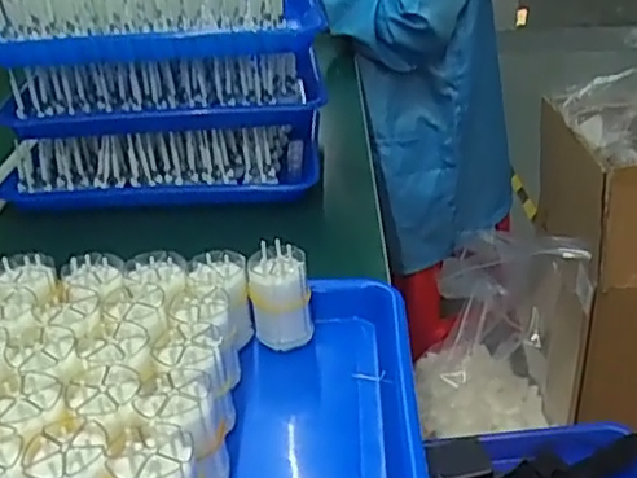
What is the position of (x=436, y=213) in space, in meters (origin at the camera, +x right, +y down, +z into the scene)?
(0.227, -0.050, 1.430)

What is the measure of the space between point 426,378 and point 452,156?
1.353 feet

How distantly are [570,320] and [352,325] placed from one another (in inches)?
27.55

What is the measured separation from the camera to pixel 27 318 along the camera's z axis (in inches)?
18.49

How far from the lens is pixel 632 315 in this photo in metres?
1.015

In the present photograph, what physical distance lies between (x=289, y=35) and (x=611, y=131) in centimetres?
63.2

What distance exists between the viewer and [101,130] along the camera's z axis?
0.768 metres

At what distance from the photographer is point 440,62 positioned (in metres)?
1.269

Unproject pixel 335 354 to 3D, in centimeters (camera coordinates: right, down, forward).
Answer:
(1.2, 7.9, 51.8)

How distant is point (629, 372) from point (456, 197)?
47.6 centimetres

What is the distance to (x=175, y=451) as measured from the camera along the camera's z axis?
0.360 meters

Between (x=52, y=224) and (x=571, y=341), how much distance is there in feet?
2.565

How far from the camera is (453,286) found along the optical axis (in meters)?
1.290

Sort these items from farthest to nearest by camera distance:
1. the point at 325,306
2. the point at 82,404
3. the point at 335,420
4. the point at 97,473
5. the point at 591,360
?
the point at 591,360, the point at 325,306, the point at 335,420, the point at 82,404, the point at 97,473

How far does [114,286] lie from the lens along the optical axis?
49.2cm

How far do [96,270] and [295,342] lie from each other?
0.460 feet

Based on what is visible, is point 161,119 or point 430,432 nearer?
point 161,119

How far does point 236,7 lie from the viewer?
762 mm

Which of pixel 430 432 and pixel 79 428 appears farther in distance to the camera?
pixel 430 432

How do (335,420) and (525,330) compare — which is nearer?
(335,420)

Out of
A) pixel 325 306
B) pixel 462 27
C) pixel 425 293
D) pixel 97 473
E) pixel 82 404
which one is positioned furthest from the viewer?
pixel 425 293

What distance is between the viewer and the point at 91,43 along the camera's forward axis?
70.1 cm

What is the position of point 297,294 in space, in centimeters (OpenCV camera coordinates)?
(-1.4, 3.7, 50.1)
